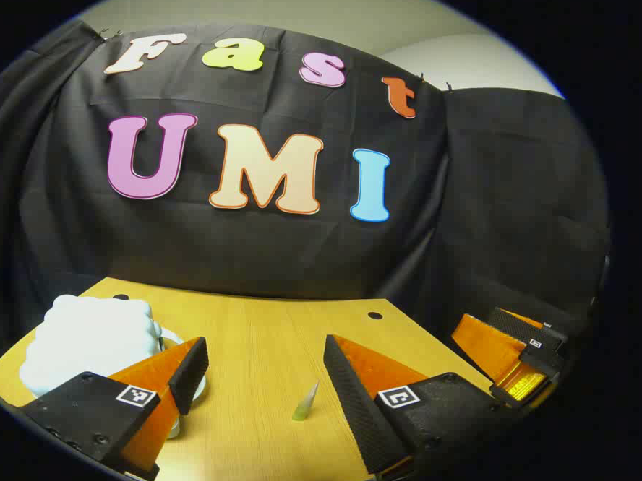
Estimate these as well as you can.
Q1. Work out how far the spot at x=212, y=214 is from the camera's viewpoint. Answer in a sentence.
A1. The spot at x=212, y=214 has a depth from the camera of 62.3 cm.

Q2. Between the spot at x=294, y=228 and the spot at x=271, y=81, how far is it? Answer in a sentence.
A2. A string stretched from the spot at x=271, y=81 to the spot at x=294, y=228 would measure 57.2 cm.

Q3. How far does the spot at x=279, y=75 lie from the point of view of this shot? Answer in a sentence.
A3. The photo places the spot at x=279, y=75 at a depth of 58.5 cm.

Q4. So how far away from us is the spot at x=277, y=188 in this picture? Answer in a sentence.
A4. The estimated depth of the spot at x=277, y=188 from the camera is 67.8 cm.

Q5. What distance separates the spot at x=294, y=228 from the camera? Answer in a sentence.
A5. The distance from the camera to the spot at x=294, y=228 is 72.1 cm.

